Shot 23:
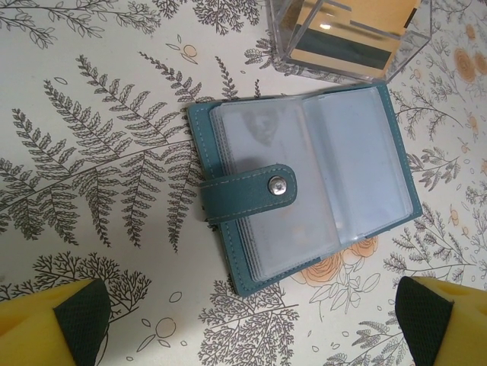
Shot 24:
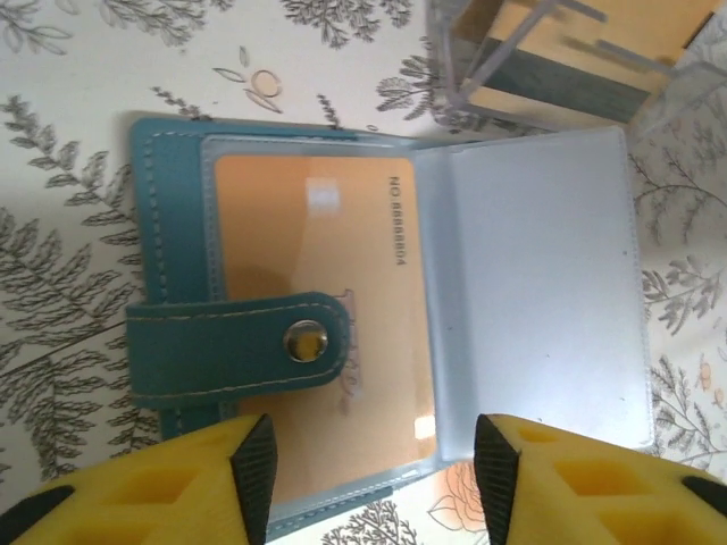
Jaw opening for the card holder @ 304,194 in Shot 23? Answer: 3.9 inches.
